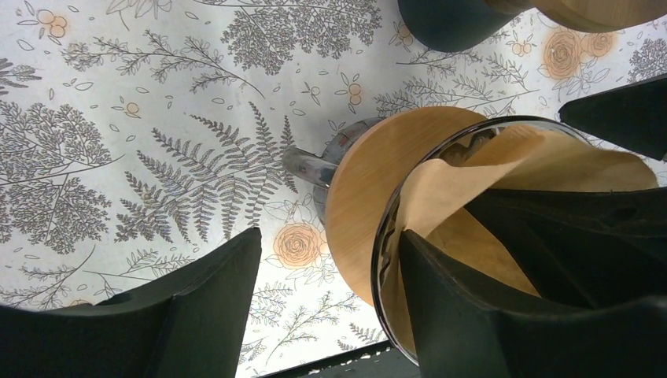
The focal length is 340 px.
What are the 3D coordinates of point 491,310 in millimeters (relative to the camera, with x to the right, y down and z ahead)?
(30, 22, 64)

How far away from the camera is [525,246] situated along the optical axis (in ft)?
0.485

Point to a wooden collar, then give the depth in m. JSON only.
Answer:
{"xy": [366, 189], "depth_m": 0.172}

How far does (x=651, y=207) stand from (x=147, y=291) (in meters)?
0.137

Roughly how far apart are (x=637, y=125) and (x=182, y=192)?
0.941 ft

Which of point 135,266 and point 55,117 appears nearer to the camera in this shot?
point 55,117

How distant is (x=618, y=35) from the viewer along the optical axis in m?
0.309

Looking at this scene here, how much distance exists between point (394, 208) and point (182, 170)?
184 mm

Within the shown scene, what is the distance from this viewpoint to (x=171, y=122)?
24.4 cm

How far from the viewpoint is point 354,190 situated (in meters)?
0.172

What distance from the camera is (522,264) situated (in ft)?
0.506

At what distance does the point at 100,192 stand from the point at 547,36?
0.385 meters

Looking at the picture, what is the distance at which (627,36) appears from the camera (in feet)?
1.022

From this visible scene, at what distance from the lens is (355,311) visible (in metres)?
0.307

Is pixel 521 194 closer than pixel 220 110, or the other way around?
pixel 521 194

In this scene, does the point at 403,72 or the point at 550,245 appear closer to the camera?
the point at 550,245

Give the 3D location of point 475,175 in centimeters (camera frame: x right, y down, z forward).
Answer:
(5.1, -0.6, 12.2)

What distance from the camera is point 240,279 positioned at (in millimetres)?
118
